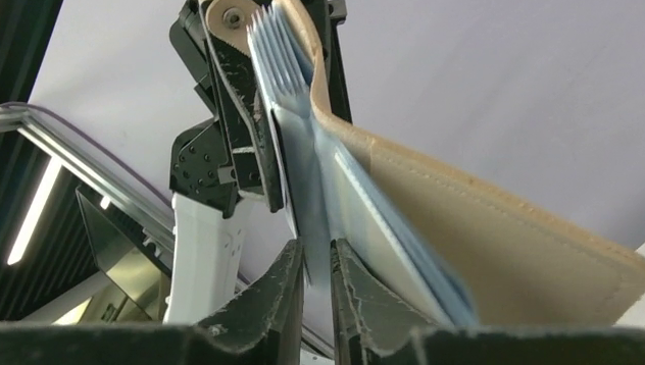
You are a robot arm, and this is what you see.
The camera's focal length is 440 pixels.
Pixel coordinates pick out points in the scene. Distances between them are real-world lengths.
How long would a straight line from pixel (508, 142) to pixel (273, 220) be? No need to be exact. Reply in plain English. They're about 38cm apart.
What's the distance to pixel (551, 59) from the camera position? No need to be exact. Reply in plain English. Somewhere near 58cm.
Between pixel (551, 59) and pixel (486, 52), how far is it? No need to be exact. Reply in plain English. That's roughly 8cm.
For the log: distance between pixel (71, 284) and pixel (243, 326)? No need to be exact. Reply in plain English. 504cm or so.
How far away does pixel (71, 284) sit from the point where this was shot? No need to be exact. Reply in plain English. The depth is 435cm.
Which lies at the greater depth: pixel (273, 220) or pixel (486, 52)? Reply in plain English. Pixel (273, 220) is more distant.
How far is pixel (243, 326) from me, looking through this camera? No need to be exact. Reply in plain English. Around 8cm.
